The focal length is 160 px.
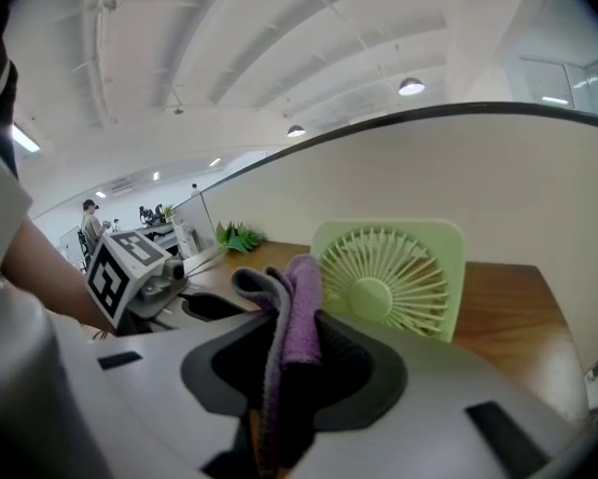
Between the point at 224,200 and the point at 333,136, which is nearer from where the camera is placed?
the point at 333,136

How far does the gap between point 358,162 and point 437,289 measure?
266 millimetres

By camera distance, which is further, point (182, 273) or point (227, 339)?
point (182, 273)

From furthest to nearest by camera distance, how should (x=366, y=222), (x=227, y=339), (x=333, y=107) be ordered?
1. (x=333, y=107)
2. (x=366, y=222)
3. (x=227, y=339)

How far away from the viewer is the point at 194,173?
449.0 centimetres

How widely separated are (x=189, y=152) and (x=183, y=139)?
0.35 m

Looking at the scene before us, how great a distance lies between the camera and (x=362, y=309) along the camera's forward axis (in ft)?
0.41

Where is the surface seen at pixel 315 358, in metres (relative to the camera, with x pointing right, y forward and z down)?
(0.009, 0.080, 0.066)

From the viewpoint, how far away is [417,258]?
103 mm

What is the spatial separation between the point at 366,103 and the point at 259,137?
352.8 cm

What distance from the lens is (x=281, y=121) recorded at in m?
4.52

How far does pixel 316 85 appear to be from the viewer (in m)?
3.20

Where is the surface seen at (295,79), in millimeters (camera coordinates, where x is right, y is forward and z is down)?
(-86, 2910, -3866)

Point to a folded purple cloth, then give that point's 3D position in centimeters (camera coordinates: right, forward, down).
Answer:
(297,297), at (-0.1, 10.5, 3.8)

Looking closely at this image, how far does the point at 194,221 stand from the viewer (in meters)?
1.17

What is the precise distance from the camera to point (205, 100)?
2856 mm

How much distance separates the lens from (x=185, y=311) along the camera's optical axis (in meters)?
0.14

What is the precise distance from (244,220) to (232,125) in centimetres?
458.0
